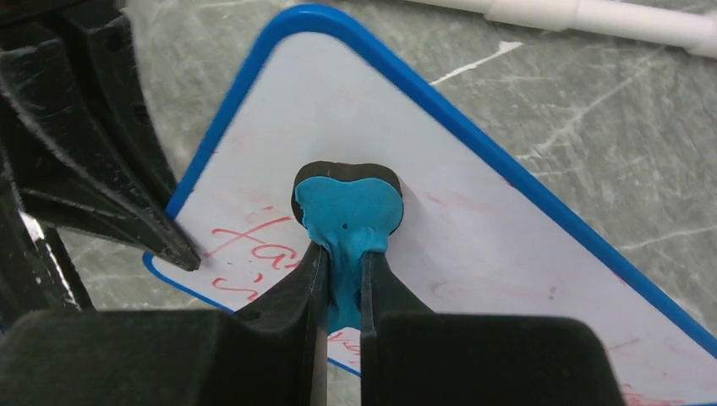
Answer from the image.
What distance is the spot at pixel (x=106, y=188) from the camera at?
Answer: 15 cm
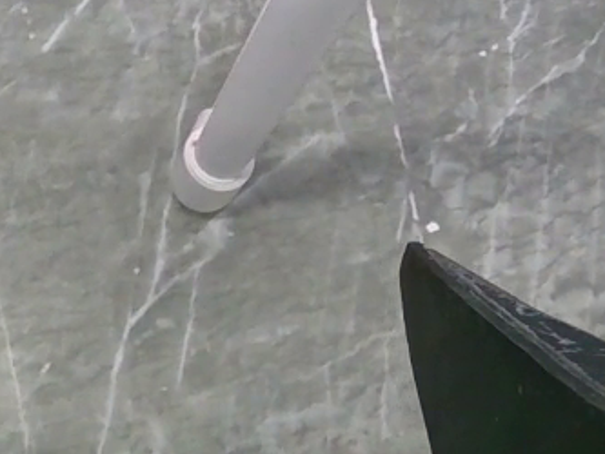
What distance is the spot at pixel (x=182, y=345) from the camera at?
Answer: 38 cm
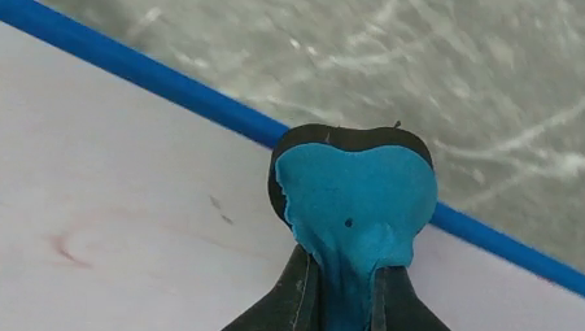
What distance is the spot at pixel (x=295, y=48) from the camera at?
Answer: 34 cm
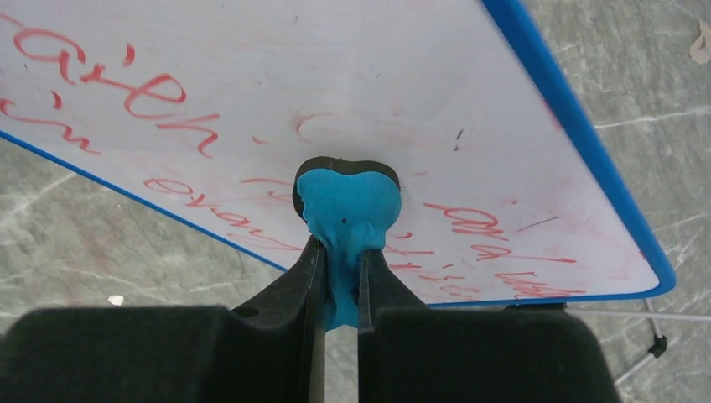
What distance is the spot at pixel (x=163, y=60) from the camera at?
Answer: 11 cm
